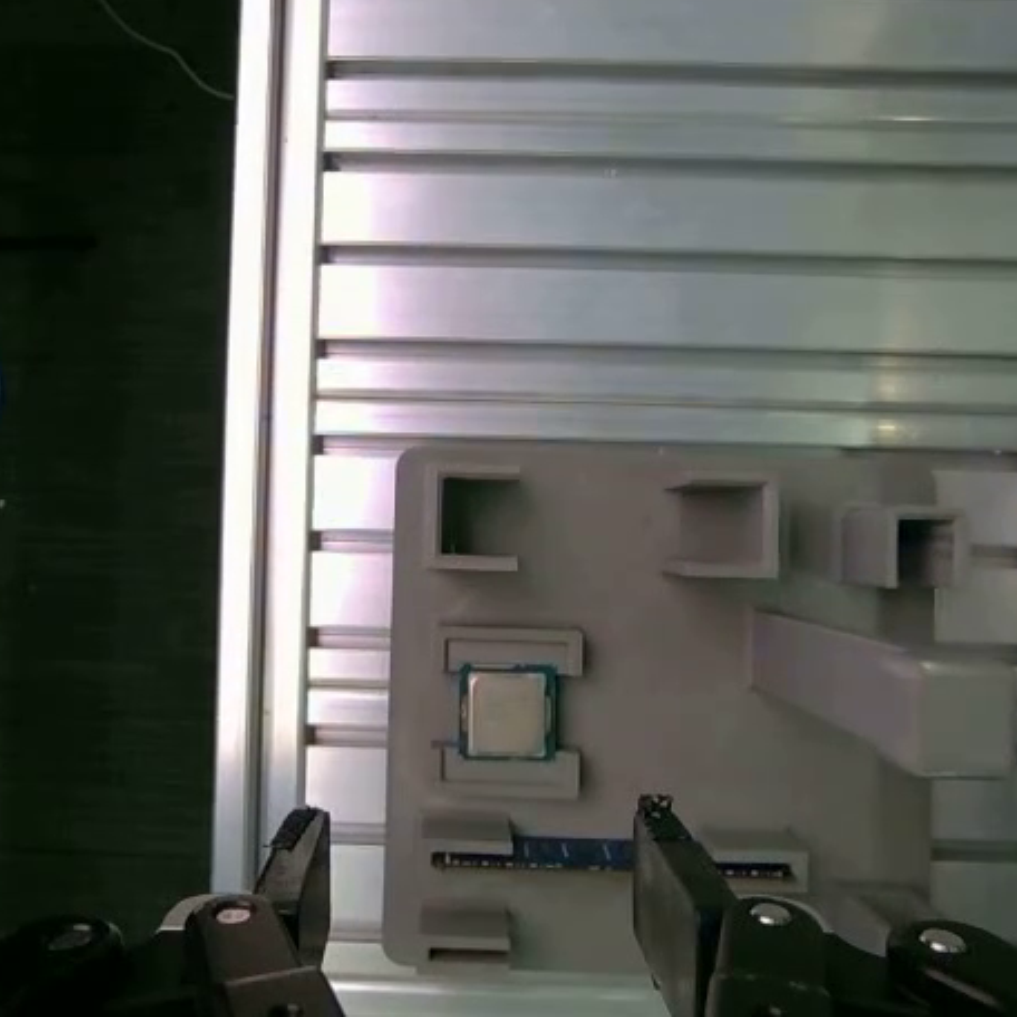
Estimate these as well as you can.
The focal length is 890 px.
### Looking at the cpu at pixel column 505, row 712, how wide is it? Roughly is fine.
I'd say 4 centimeters.

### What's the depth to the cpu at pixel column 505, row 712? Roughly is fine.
34 centimeters, roughly.

